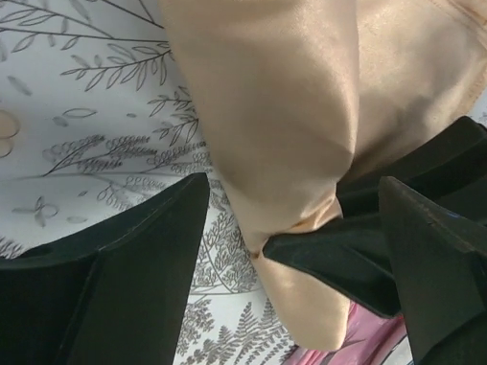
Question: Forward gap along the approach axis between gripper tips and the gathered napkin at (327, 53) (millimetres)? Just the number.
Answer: 12

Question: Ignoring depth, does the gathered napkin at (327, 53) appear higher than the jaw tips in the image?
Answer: yes

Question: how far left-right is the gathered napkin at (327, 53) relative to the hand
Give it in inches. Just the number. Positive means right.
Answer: 0.4

